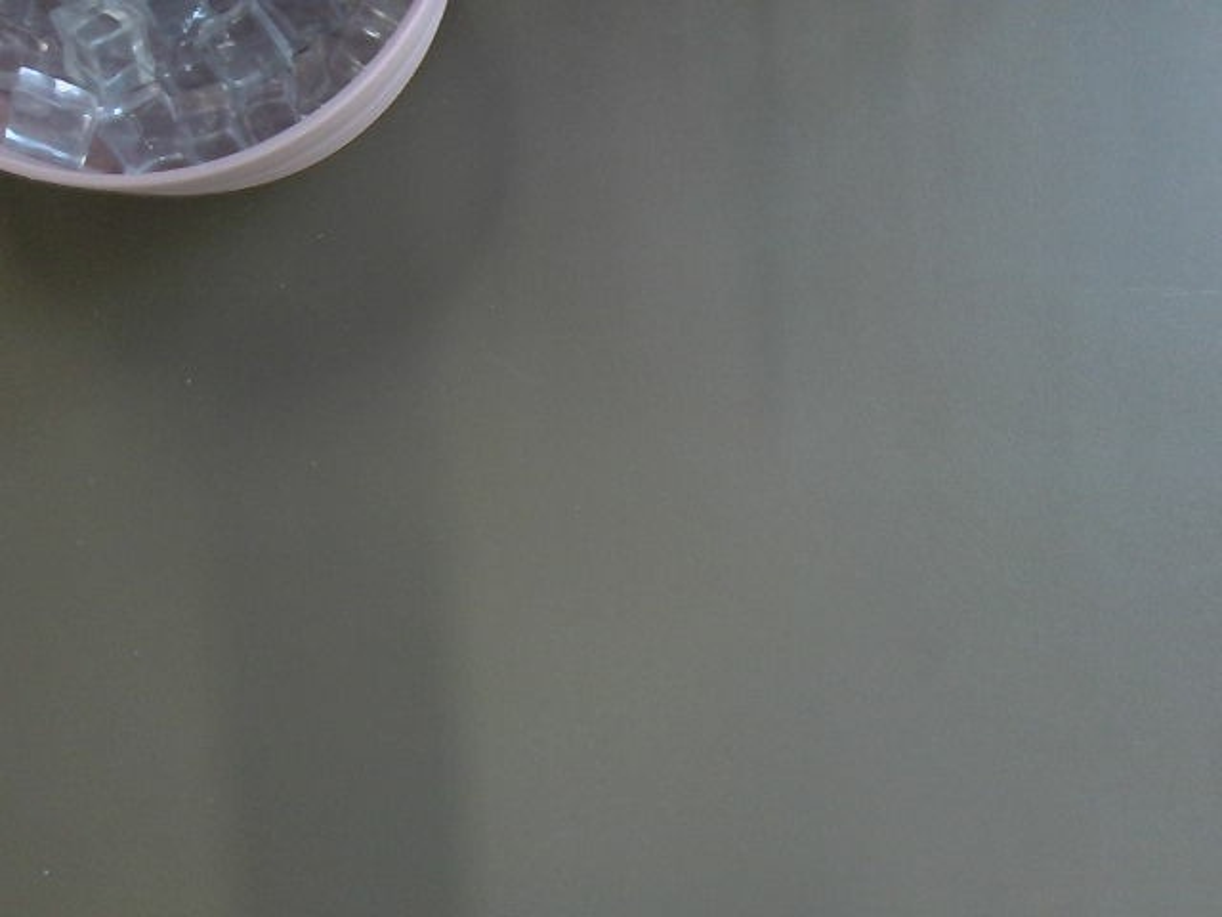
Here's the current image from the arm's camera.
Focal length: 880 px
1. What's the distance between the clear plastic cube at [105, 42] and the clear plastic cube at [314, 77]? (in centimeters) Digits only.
6.9
